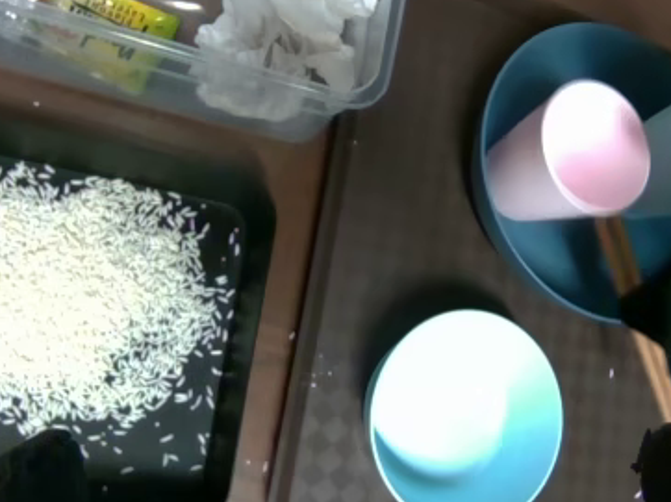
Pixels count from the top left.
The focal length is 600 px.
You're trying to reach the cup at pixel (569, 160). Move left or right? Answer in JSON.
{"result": "right"}
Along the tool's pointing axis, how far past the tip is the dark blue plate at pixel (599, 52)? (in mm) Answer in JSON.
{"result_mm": 359}
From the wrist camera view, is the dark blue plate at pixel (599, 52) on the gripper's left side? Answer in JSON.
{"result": false}
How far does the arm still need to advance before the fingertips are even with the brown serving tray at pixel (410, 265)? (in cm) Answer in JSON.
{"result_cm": 27.0}
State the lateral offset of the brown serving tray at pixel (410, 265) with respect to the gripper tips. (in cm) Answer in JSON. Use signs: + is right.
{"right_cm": 3.3}
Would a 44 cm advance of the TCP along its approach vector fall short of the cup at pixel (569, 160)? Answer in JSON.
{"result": false}
